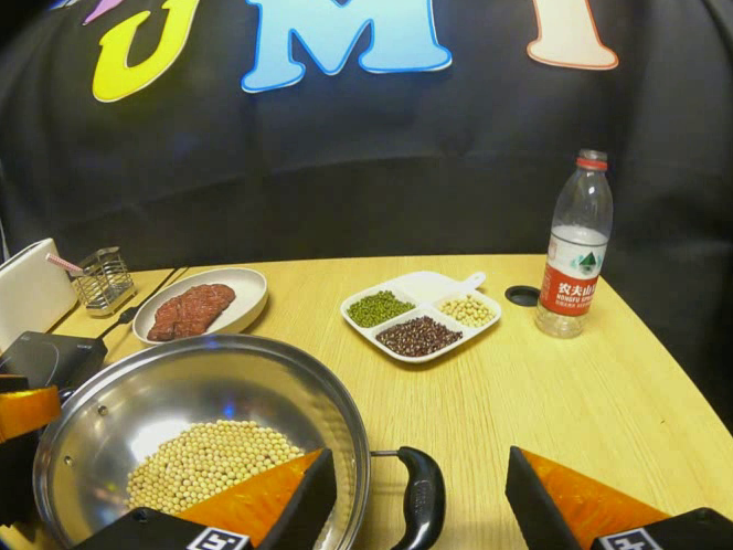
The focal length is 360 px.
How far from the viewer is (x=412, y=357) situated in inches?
13.17

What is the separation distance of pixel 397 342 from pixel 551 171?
17.07 inches

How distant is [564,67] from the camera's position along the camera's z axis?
1.433ft

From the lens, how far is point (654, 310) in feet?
1.77

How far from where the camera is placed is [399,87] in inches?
20.02

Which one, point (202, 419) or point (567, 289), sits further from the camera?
point (567, 289)

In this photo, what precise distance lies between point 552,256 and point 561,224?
0.133ft

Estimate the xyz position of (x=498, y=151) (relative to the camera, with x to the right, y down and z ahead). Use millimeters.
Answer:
(210, -239, 532)

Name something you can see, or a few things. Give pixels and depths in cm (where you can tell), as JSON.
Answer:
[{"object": "pot", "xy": [201, 400], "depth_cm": 27.6}, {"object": "water bottle", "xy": [576, 245]}]

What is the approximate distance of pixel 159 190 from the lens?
0.64 meters

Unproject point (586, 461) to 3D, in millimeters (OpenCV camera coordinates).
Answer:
(164, 160, 196)

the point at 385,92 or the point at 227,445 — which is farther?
the point at 385,92

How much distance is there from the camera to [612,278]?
55.8 centimetres

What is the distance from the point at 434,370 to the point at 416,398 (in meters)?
0.04

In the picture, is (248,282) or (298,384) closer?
(298,384)

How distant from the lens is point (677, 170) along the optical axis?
421 millimetres

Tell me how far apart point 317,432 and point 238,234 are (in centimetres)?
53.0

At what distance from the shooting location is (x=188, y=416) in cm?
26.7
